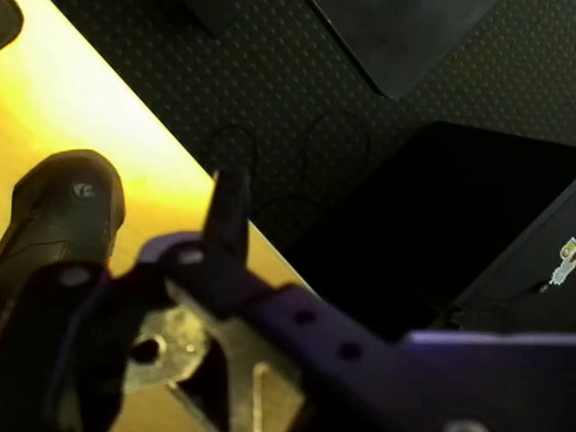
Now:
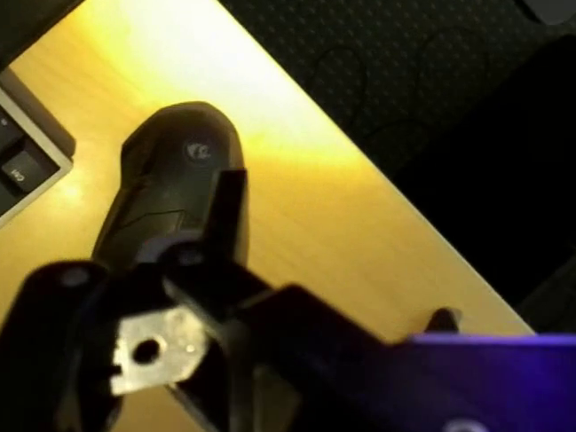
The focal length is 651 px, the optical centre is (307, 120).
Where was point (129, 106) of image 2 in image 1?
[23, 150]
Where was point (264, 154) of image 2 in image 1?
[143, 198]
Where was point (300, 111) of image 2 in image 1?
[178, 161]
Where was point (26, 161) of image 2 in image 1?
out of view
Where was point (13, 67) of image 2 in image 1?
out of view
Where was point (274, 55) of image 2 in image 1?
[169, 131]
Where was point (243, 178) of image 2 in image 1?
moved
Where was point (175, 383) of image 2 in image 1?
on the gripper
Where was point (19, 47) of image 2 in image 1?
out of view
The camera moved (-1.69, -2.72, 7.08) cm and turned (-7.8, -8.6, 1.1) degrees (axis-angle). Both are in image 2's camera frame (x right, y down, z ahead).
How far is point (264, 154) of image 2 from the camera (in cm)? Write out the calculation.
In image 1: (143, 198)
Lens distortion: small
With the camera's turn undone = (143, 198) rotated by (7.8, 8.6, -1.1) degrees = (245, 110)
Disparity in y = 110 - 154 = -44 px
Pixels from centre = 110 - 120 = -10 px
Depth = (focal length · move down - pixels from centre · move ahead) / disparity = (651 · (-2.72) - (-10) · 7.08) / (-44) = (-1770.72 - (-70.8)) / (-44) = -1699.92 / (-44) = 38.6 cm
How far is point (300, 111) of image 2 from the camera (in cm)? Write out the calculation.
In image 1: (178, 161)
Lens distortion: small
With the camera's turn undone = (178, 161) rotated by (7.8, 8.6, -1.1) degrees = (277, 74)
Disparity in y = 74 - 111 = -37 px
Pixels from centre = 74 - 120 = -46 px
Depth = (focal length · move down - pixels from centre · move ahead) / disparity = (651 · (-2.72) - (-46) · 7.08) / (-37) = (-1770.72 - (-325.68)) / (-37) = -1445.04 / (-37) = 39.1 cm
